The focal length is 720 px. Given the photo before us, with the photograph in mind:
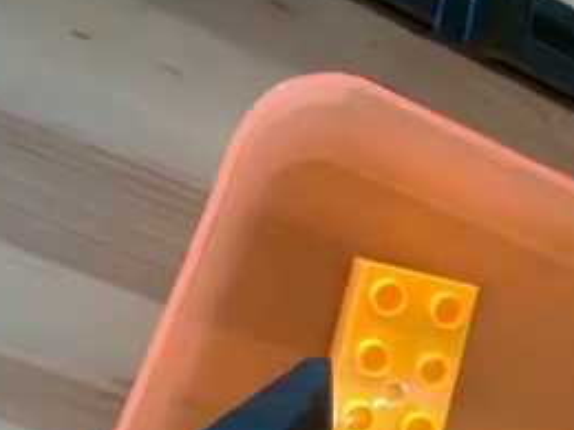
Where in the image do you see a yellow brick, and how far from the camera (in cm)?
(400, 391), 18.1 cm

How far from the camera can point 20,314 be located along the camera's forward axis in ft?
0.657

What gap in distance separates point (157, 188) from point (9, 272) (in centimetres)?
4.3

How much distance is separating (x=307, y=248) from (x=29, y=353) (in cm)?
7.8

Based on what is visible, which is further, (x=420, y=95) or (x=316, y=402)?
(x=420, y=95)

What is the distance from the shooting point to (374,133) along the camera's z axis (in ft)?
0.576

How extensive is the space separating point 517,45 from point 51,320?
0.471 feet

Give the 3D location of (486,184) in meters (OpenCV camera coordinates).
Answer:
(0.051, -0.008, 0.179)

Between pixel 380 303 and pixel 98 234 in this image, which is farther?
pixel 98 234

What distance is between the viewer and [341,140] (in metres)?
0.194

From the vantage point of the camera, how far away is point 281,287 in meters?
0.203

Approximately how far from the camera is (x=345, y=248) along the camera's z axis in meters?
0.203

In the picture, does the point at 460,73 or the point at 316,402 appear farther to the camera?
the point at 460,73

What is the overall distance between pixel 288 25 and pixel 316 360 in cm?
12.4

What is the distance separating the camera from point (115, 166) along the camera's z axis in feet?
0.660

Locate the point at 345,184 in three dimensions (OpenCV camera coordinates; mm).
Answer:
(17, -9, 202)

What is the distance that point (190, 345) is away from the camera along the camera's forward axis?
202 mm

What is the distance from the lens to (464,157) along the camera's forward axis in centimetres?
15.6

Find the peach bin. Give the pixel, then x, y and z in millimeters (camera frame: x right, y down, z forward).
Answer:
(252, 261), at (-9, 13, 202)
